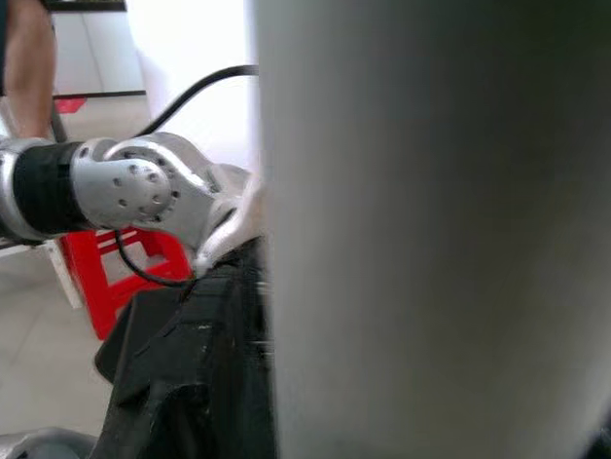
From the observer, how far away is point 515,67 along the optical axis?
0.035m

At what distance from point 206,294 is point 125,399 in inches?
0.93

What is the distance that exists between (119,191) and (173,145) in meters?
0.041

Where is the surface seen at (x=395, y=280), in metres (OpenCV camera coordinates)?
(0.011, 0.006, 0.048)

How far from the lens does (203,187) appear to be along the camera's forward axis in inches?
8.79

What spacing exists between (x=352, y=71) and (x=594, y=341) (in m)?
0.045

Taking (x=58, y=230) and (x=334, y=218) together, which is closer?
(x=334, y=218)

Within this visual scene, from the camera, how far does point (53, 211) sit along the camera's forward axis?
0.241 m

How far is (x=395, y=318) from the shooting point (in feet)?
0.168

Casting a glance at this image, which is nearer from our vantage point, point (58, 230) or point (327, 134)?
point (327, 134)

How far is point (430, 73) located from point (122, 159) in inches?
8.70

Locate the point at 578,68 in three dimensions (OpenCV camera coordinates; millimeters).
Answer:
(22, -13, 31)

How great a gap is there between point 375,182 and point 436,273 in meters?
0.013

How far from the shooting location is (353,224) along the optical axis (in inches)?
1.85

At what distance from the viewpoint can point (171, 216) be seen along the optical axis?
0.234 metres

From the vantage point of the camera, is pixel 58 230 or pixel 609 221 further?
pixel 58 230

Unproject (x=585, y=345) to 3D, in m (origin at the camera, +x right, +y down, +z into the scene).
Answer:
(0.036, 0.015, 0.051)

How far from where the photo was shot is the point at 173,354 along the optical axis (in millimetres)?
65

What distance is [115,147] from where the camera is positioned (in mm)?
224

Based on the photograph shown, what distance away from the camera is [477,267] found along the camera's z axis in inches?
1.74

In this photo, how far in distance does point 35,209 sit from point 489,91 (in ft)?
0.891
